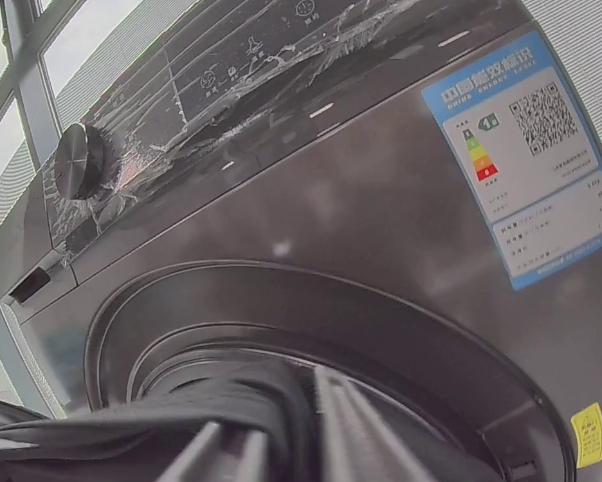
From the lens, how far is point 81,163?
20.8cm

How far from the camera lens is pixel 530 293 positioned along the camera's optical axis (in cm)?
15.0

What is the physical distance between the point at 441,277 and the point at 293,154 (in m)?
0.099

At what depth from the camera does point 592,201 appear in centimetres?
12.9

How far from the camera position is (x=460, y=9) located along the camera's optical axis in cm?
12.5

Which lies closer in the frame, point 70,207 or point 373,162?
point 373,162

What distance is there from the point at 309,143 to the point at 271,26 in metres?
0.066

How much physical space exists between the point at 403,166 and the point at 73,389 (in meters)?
0.426

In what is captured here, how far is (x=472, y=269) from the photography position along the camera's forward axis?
0.158m

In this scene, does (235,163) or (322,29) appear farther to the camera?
(235,163)

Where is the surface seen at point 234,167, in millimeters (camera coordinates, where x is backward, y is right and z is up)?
(-183, -38, 41)

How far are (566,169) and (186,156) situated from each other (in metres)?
0.202

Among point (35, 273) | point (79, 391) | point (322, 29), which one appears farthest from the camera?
point (79, 391)

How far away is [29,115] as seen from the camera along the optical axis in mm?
1193

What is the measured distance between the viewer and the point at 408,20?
13.2 cm

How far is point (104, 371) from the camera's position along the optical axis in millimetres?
305

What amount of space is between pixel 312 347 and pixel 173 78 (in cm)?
18.9

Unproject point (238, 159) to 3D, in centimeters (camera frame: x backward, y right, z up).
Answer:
(-18.1, -3.5, 4.5)

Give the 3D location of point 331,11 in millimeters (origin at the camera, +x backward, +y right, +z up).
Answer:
(-138, 16, 110)

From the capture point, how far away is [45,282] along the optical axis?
0.951 feet

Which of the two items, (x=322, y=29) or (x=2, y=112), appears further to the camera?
(x=2, y=112)

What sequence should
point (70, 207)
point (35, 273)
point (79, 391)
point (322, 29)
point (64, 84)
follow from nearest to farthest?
point (322, 29), point (70, 207), point (35, 273), point (79, 391), point (64, 84)

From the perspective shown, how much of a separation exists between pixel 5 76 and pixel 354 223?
2.185 m
